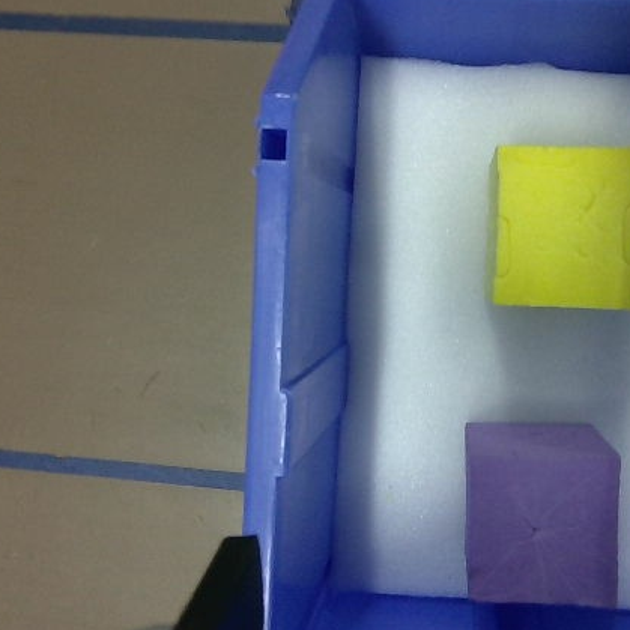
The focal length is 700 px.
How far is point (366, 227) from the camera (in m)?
0.332
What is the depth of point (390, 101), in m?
0.328
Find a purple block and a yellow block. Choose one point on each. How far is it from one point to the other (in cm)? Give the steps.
Purple block: pixel (543, 513), depth: about 27.2 cm
Yellow block: pixel (572, 227), depth: about 26.9 cm
Difference in the image plane: about 11.2 cm
Depth difference = 27.2 - 26.9 = 0.3 cm
Distance = sqrt(difference in the image plane^2 + depth difference^2) = sqrt(11.2^2 + 0.3^2) = 11.2 cm
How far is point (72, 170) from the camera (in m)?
0.369
